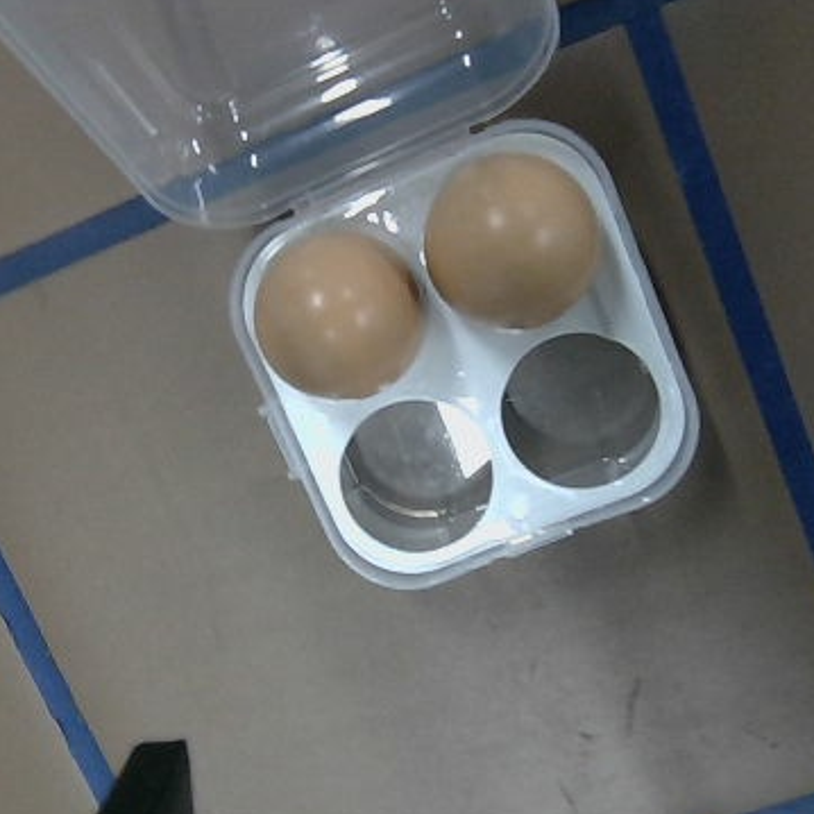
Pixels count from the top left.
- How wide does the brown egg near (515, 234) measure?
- About 3.9 centimetres across.
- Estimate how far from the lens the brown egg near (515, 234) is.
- 23.4 centimetres from the camera.
